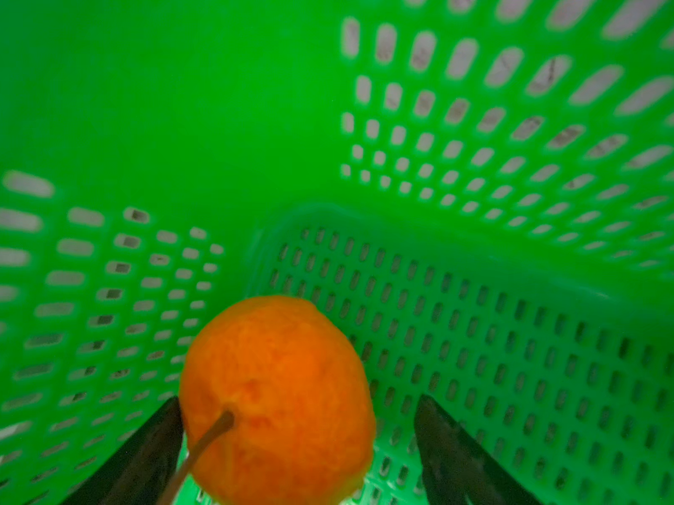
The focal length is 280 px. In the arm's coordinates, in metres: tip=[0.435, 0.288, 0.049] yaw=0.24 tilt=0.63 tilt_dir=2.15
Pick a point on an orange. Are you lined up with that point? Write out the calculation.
Orange: at (277, 402)
Going straight down, the gripper lands at: (296, 412)
Offset right in the picture ~ -0.001 m
Offset up in the picture ~ 0.009 m
Picture right, in the arm's axes = (cos(yaw), sin(yaw)) = (cos(0.24), sin(0.24)) = (0.971, 0.238)
Picture up, in the arm's axes = (-sin(yaw), cos(yaw)) = (-0.238, 0.971)
Move = offset right * picture right + offset up * picture up = -0.001 * (0.971, 0.238) + 0.009 * (-0.238, 0.971) = (-0.003, 0.009) m
Target = tip + move = (0.435, 0.288) + (-0.003, 0.009) = (0.432, 0.297) m
Distance to move = sqrt((-0.003)**2 + 0.009**2) = 0.009 m
Lined up (within 0.02 m)? 0.009 < 0.02, so yes
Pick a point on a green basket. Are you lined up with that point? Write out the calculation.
Green basket: at (513, 131)
Going straight down, the gripper lands at: (296, 412)
Offset right in the picture ~ 0.062 m
Offset up in the picture ~ 0.076 m
Picture right, in the arm's axes = (cos(yaw), sin(yaw)) = (cos(0.24), sin(0.24)) = (0.971, 0.238)
Picture up, in the arm's axes = (-sin(yaw), cos(yaw)) = (-0.238, 0.971)
Move = offset right * picture right + offset up * picture up = 0.062 * (0.971, 0.238) + 0.076 * (-0.238, 0.971) = (0.042, 0.089) m
Target = tip + move = (0.435, 0.288) + (0.042, 0.089) = (0.477, 0.377) m
Distance to move = sqrt(0.042**2 + 0.089**2) = 0.098 m
Lined up (within 0.02 m)? 0.098 >= 0.02, so no
